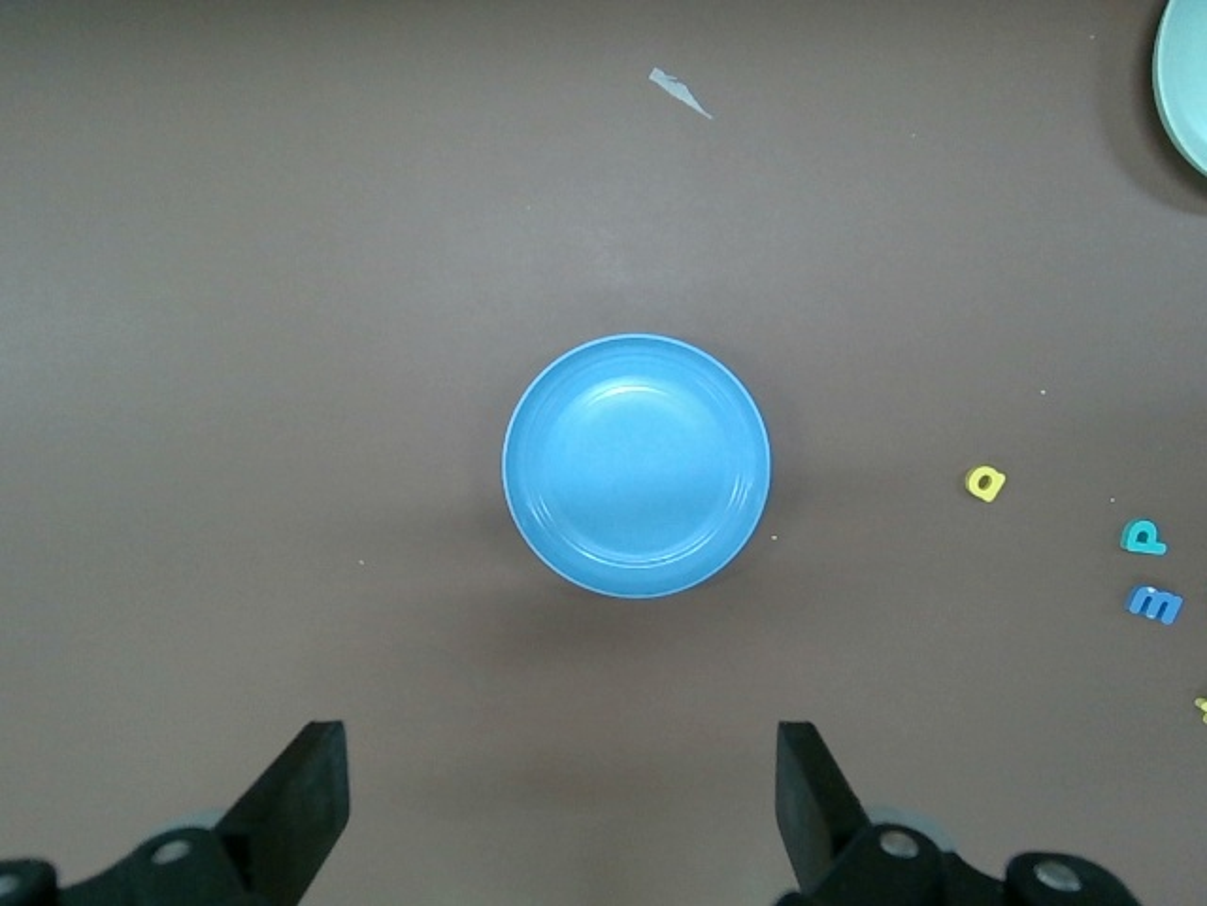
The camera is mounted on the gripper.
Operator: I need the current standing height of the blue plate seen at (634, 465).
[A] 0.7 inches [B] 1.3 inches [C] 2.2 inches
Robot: [A]
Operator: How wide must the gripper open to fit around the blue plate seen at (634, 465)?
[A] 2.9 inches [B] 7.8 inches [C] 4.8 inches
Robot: [B]
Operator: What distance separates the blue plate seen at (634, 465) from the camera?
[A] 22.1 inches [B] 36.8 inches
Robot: [A]
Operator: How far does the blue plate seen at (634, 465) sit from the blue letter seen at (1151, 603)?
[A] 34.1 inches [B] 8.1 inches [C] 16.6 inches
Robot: [C]
